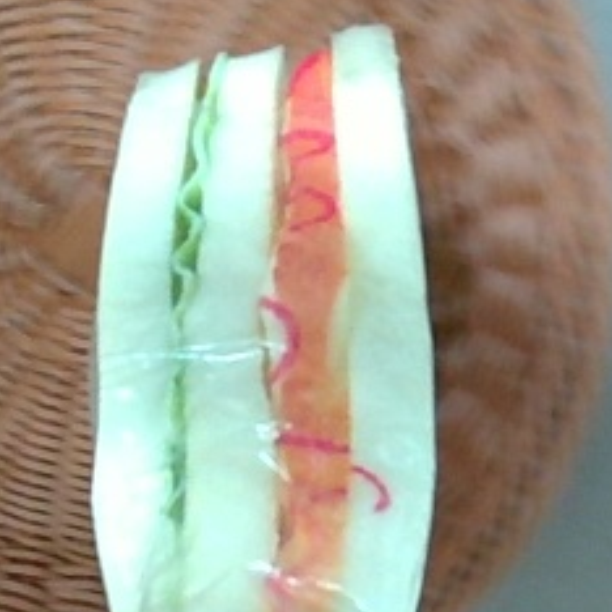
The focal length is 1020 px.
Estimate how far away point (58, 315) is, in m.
0.320
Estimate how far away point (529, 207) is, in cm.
26.1
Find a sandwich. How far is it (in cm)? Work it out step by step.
Position in the image: (262, 506)
Edges: (92, 500), (432, 500)
Apparent size = 432 - 92 = 340 px
Actual size ≈ 4.8 cm
Depth = focal length * actual size / apparent size = 1020 * 4.8 / 340 = 14.4 cm
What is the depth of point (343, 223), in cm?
16.3
